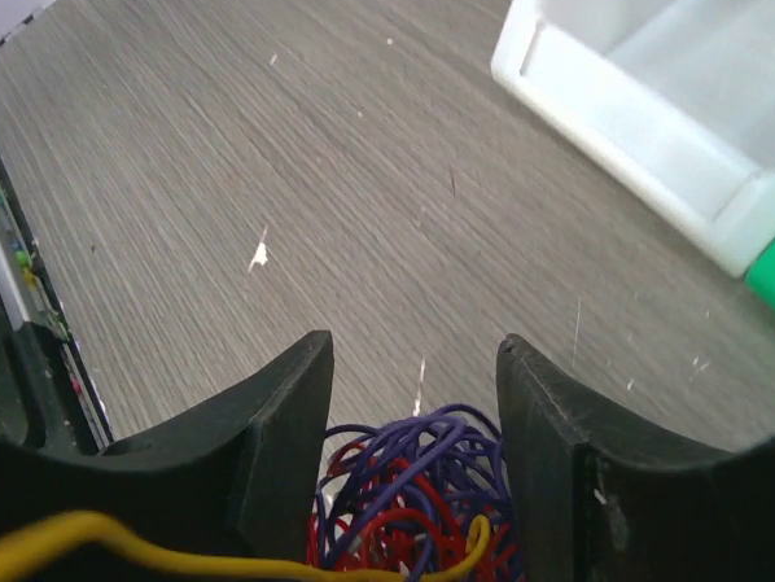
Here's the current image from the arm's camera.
The white bin located at column 717, row 70 sits on which side of the fingers, left or right?
Right
How far ahead of the fingertips, along the gripper's axis, is the white bin located at column 717, row 70?
Around 12.2 cm
